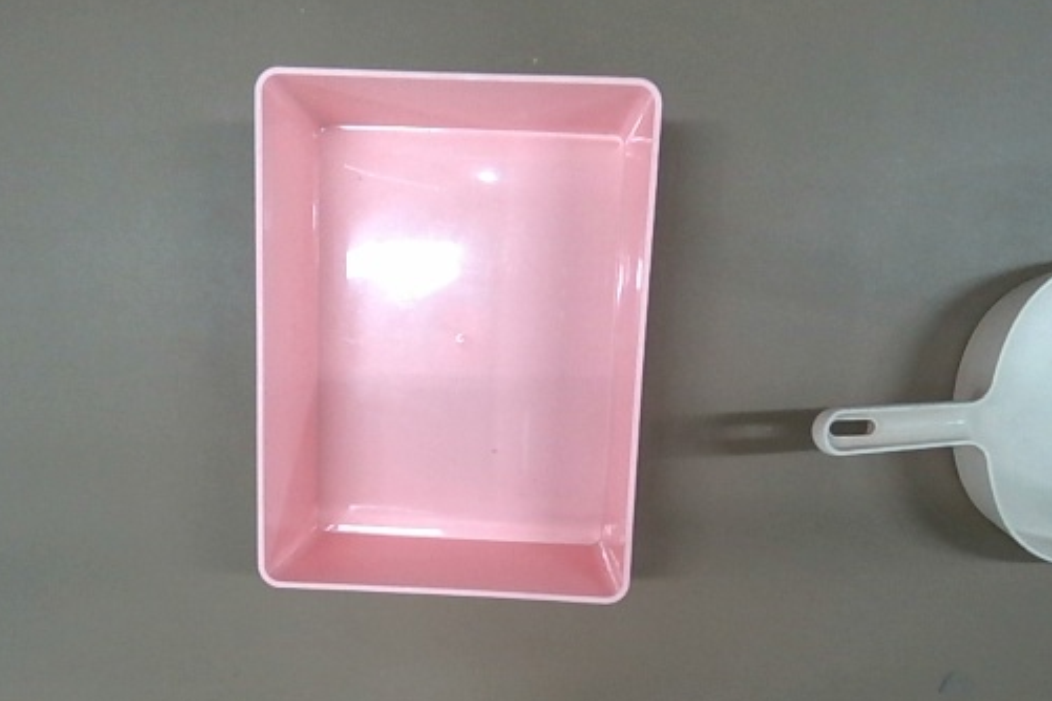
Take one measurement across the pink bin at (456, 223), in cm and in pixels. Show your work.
Physical size ≈ 31.7 cm
Opposite edges: (436, 592), (460, 74)
Apparent size = √((460 - 436)² + (592 - 74)²) = 519 px
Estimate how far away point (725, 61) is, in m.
0.57
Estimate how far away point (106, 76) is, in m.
0.58
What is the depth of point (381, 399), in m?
0.61
